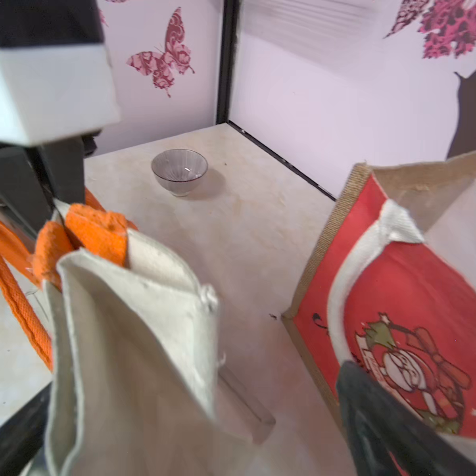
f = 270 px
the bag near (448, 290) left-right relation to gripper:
right
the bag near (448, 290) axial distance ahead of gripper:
7.9 centimeters
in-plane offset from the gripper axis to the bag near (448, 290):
15.6 centimeters right, then 2.4 centimeters down
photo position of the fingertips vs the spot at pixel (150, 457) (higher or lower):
higher
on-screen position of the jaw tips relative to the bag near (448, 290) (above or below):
below
